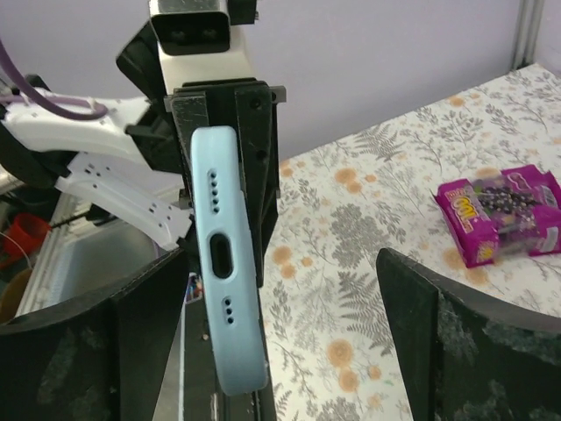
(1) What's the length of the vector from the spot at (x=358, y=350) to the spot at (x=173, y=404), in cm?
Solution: 31.4 centimetres
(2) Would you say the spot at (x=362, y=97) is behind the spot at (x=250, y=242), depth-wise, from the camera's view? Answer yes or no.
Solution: yes
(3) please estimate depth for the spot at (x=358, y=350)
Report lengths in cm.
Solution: 51.3 centimetres
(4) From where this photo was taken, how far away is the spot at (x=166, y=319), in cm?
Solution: 12.5 centimetres
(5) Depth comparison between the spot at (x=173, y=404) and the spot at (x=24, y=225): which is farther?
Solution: the spot at (x=24, y=225)
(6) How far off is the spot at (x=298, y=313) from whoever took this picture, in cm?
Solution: 58.1 centimetres
